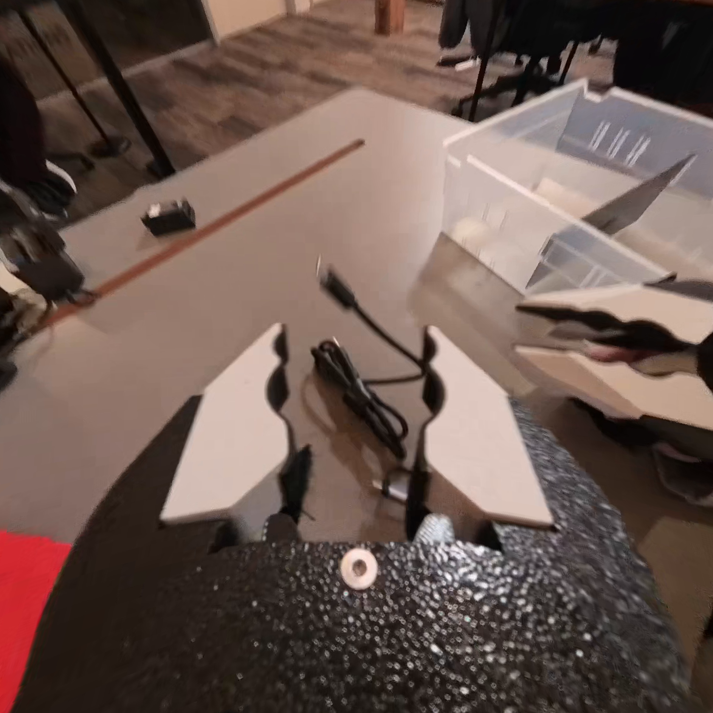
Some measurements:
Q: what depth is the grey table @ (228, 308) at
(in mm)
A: 346
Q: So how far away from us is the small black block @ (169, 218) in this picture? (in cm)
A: 40.6
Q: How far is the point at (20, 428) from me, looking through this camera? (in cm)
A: 28.6
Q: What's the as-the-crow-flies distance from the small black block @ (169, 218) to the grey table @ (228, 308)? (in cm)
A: 17.6
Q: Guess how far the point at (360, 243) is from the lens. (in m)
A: 0.388
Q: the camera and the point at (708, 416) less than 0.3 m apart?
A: yes
